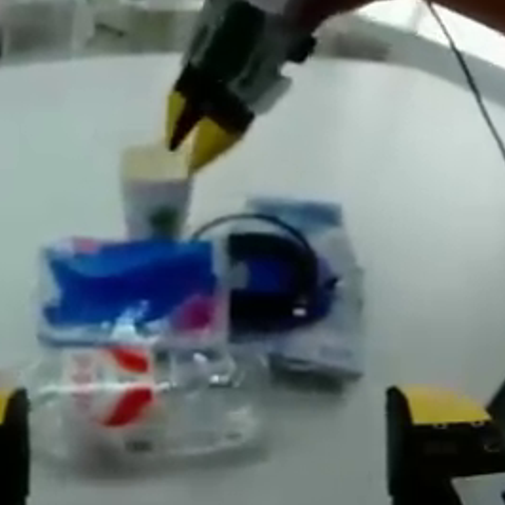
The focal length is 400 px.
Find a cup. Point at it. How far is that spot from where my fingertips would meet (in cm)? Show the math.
Where the fingertips would meet: pixel (195, 379), depth ≈ 12.4 cm
Cup: pixel (156, 183), depth ≈ 31.2 cm
Forward = object depth − fingertip depth = 31.2 − 12.4 = 18.8 cm
Right of the fingertips ≈ -3.4 cm
Down from the fingertips ≈ -8.2 cm
Straight-line distance = √(forward² + right² + down²) = √(18.8² + (-3.4)² + (-8.2)²) = 20.8 cm
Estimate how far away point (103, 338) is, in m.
0.258
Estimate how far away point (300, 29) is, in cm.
22.6
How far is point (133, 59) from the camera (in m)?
1.070
